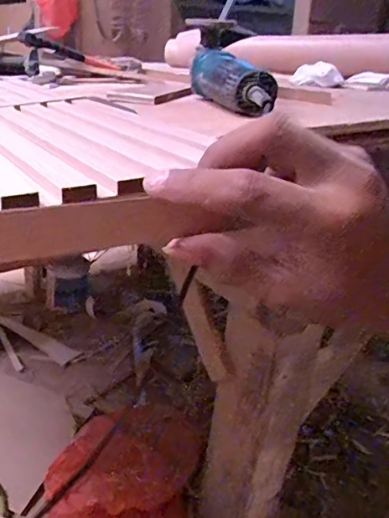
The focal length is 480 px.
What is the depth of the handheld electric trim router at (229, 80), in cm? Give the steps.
Edges: (191, 64), (275, 103)
Physical size ≈ 12.1 cm
Size in pixels = √((275 - 191)² + (103 - 64)²) = 93 px
Depth = focal length · physical size / size in pixels = 480 · 12.1 / 93 = 62.5 cm
